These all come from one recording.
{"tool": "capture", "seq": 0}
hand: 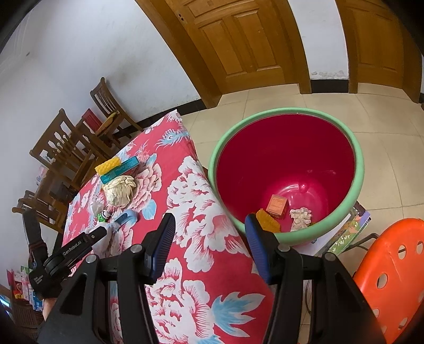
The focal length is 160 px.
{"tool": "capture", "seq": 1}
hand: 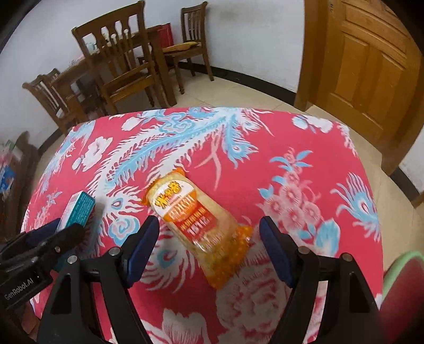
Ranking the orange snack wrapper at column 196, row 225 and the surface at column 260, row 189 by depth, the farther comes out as the surface at column 260, row 189.
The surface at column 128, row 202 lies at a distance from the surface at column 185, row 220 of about 3 in.
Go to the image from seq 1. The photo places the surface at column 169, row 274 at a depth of 4 in.
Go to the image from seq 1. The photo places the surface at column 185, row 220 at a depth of 5 in.
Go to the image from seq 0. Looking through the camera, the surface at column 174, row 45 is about 39 in away.
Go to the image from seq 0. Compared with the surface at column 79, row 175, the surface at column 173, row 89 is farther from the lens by 17 in.
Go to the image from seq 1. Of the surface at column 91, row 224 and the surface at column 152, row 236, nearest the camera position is the surface at column 152, row 236.
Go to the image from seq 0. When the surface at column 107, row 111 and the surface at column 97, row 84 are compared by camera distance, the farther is the surface at column 107, row 111.
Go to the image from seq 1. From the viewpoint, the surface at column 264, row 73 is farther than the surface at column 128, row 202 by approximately 39 in.
